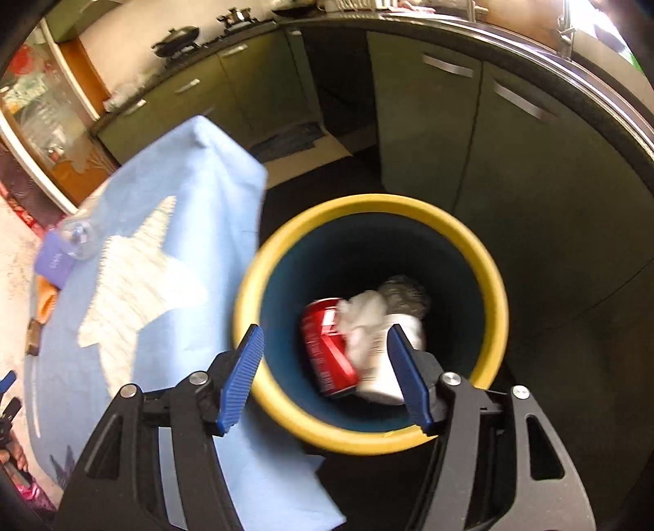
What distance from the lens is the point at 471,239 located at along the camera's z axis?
0.198 m

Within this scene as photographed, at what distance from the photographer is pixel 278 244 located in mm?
240

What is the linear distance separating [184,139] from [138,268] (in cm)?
21.5

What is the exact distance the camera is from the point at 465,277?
210 millimetres

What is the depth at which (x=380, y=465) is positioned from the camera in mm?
578

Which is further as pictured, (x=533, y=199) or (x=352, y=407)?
(x=533, y=199)

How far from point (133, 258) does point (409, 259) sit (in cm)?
30.8

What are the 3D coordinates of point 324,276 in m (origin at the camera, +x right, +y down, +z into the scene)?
(-0.001, 0.010, 0.297)

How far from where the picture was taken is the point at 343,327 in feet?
0.853

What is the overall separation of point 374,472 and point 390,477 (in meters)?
0.055

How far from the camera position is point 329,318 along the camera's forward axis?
26.7 centimetres

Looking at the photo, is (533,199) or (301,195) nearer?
(533,199)

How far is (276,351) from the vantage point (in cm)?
23.0

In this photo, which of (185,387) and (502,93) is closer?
(185,387)

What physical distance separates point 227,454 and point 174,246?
0.618 ft

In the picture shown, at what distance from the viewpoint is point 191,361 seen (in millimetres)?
159

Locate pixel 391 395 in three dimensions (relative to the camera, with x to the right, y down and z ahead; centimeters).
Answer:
(5.8, 11.2, 19.6)
